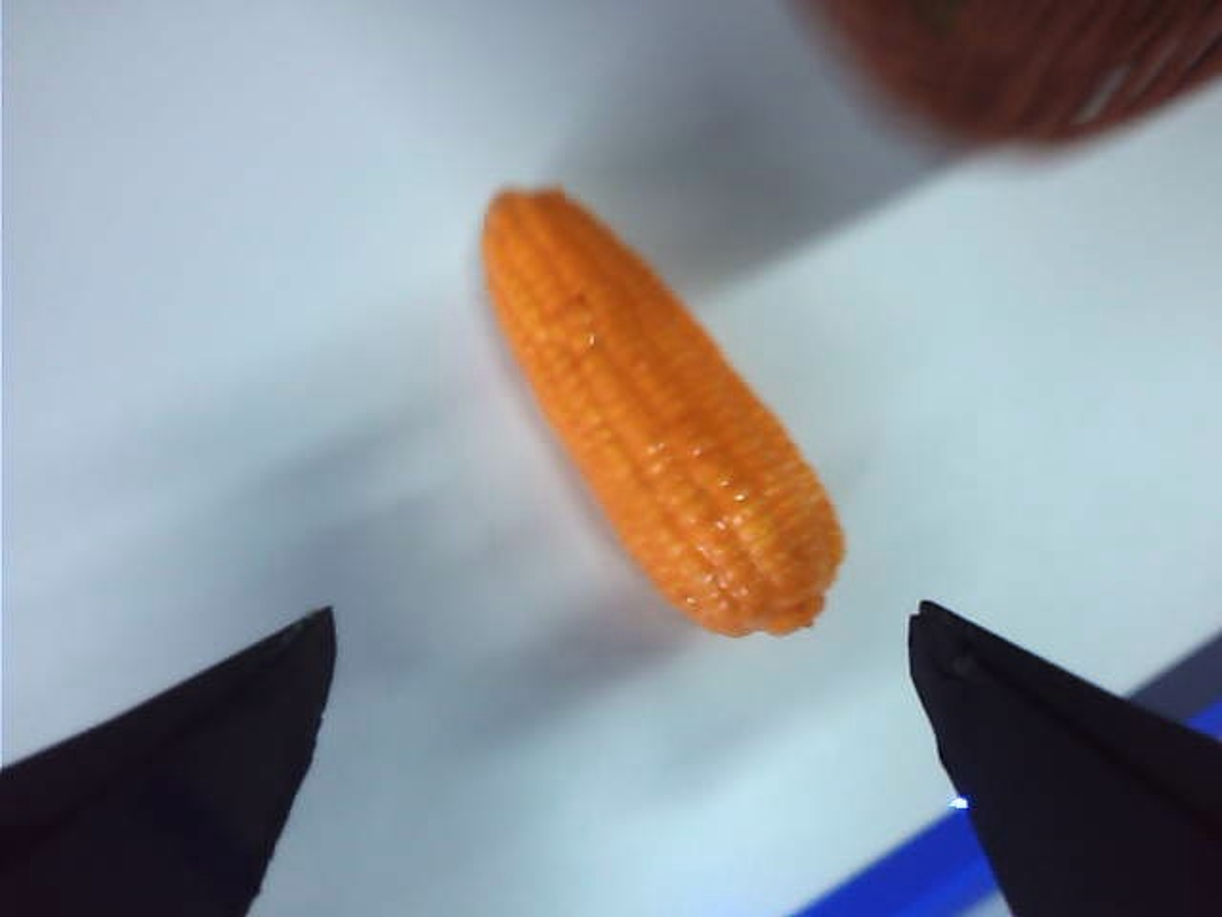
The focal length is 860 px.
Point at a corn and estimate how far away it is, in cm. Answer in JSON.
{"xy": [661, 440], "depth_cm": 19.9}
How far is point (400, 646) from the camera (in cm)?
24.2
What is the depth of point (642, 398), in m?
0.202
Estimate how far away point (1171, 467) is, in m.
0.275
